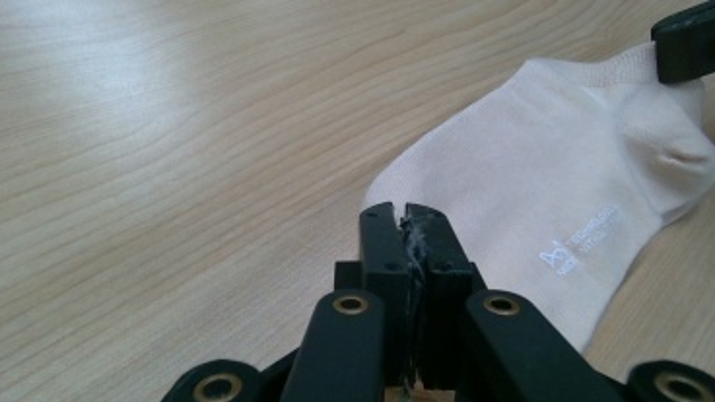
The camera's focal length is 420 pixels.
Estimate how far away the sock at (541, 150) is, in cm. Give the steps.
Actual size ≈ 9.1 cm
Endpoints: (479, 101), (650, 237)
Size in the image = √((650 − 479)² + (237 − 101)²) = 218 px
Distance = focal length × actual size ÷ size in the image = 420 × 9.1 ÷ 218 = 17.5 cm
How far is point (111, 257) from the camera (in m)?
0.140
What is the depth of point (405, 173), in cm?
15.7
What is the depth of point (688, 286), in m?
0.172
